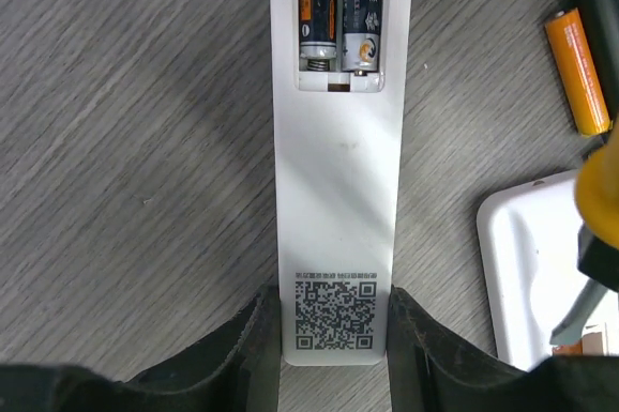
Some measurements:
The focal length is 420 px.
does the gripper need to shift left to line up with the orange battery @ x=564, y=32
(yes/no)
No
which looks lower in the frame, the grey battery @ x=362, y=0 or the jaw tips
The jaw tips.
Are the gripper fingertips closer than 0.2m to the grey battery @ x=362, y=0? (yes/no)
Yes
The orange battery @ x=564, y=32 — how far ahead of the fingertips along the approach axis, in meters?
Approx. 0.061m.
